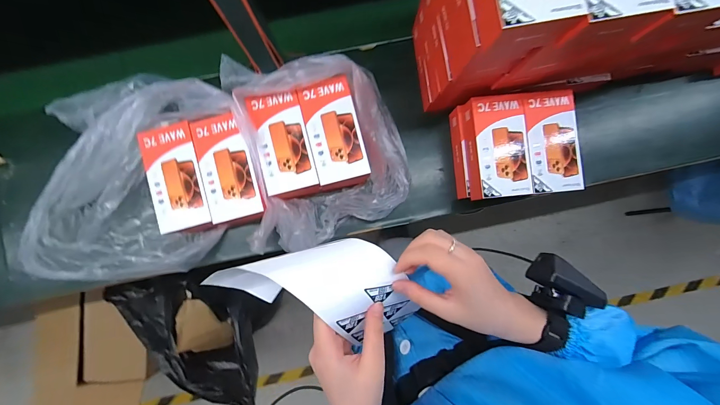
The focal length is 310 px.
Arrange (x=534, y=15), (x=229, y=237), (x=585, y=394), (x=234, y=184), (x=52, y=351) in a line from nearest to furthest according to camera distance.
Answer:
(x=585, y=394), (x=534, y=15), (x=234, y=184), (x=229, y=237), (x=52, y=351)

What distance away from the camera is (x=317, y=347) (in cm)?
26.7

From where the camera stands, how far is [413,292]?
11.36 inches

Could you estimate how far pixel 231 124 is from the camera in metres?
0.534

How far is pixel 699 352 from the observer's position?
272mm

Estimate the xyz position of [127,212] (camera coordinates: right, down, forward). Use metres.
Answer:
(-0.474, 0.021, 0.627)

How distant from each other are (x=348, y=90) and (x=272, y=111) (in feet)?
0.453

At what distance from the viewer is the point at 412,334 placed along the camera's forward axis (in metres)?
0.461

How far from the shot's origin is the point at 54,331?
97.6 centimetres

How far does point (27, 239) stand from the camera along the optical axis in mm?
555

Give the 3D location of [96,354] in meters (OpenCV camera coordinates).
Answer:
(-0.873, 0.505, 1.019)

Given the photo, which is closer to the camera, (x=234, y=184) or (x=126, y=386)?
(x=234, y=184)

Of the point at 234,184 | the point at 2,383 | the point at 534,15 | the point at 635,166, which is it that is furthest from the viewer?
the point at 2,383

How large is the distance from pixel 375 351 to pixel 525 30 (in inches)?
14.64

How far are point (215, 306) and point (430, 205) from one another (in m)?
0.686

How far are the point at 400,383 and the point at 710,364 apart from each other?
305 mm

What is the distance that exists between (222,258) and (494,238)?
1150 millimetres

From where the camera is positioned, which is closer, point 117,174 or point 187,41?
point 117,174

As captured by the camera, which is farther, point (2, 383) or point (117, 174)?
point (2, 383)

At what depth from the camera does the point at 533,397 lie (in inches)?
9.87

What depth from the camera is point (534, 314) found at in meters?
0.299

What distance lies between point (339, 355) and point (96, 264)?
565mm

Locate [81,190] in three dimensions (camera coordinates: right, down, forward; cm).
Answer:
(-53.3, -2.4, 59.0)
